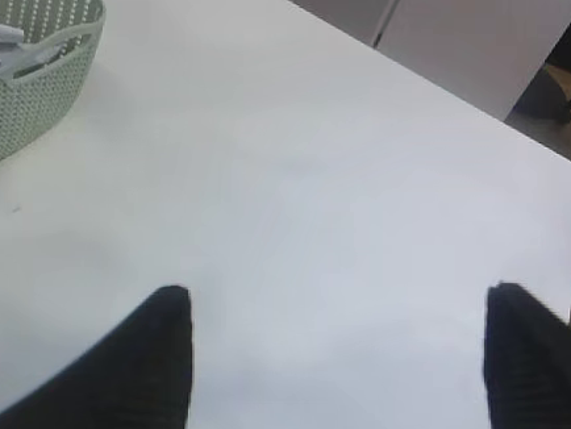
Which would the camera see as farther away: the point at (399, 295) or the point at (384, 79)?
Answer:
point at (384, 79)
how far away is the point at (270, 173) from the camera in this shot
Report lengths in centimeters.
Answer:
52.4
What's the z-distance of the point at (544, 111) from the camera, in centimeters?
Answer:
257.7
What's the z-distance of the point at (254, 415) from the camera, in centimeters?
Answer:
37.7
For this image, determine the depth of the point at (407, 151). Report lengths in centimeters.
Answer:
60.9
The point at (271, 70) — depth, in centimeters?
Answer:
63.2
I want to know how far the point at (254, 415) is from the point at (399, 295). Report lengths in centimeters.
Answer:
15.0
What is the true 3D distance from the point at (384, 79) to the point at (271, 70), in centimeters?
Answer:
13.7
